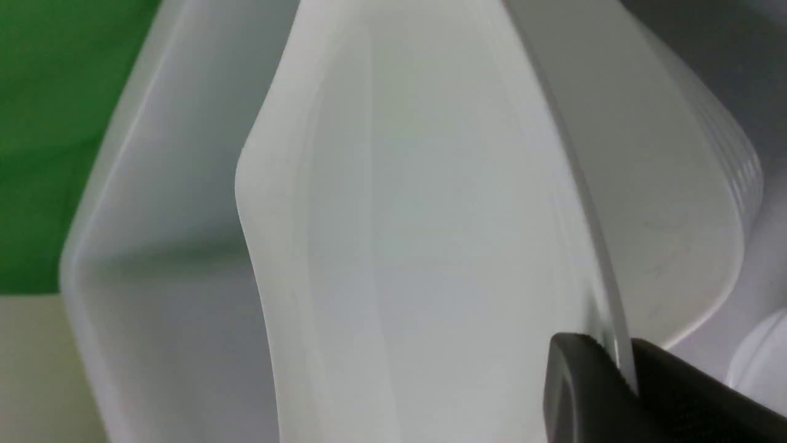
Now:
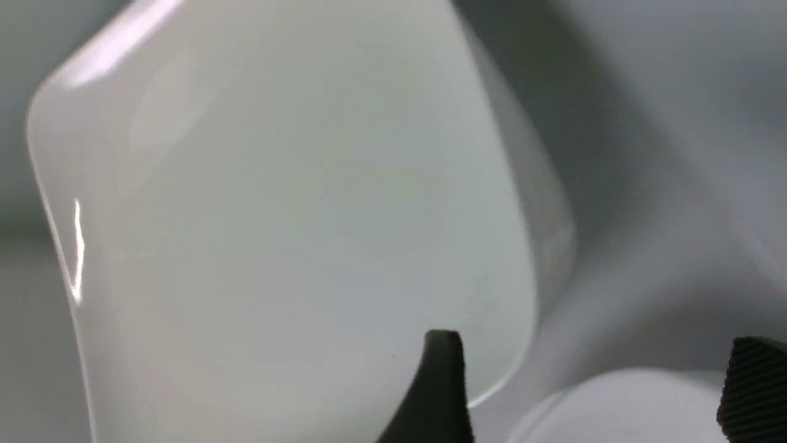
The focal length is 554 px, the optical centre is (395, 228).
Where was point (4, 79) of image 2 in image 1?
[225, 123]
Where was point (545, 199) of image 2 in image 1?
[727, 134]
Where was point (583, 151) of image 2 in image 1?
[756, 85]
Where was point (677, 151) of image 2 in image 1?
out of view
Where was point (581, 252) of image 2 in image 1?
[770, 184]
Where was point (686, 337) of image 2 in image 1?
out of view
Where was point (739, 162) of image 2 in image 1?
out of view
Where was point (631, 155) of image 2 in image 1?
out of view
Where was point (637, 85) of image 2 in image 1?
out of view
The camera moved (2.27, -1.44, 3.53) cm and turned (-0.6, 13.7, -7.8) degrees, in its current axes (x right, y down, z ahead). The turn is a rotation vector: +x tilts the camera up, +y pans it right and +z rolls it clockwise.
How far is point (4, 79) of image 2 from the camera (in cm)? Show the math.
In image 1: (225, 123)
Lens distortion: small
With the camera's turn undone = (225, 123) rotated by (0.6, -13.7, 7.8) degrees = (84, 71)
Disparity in x = 84 - 4 = 80 px
Pixels from centre = 84 - 395 = -311 px
Depth = (focal length · move right - pixels from centre · move ahead) / disparity = (554 · 2.27 - (-311) · 3.53) / 80 = (1257.58 - (-1097.83)) / 80 = 2355.41 / 80 = 29.4 cm
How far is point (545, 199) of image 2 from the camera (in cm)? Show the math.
In image 1: (727, 134)
Lens distortion: small
With the camera's turn undone = (727, 134) rotated by (0.6, -13.7, 7.8) degrees = (576, 171)
Disparity in x = 576 - 545 = 31 px
Pixels from centre = 576 - 395 = 181 px
Depth = (focal length · move right - pixels from centre · move ahead) / disparity = (554 · 2.27 - 181 · 3.53) / 31 = (1257.58 - 638.93) / 31 = 618.65 / 31 = 20.0 cm
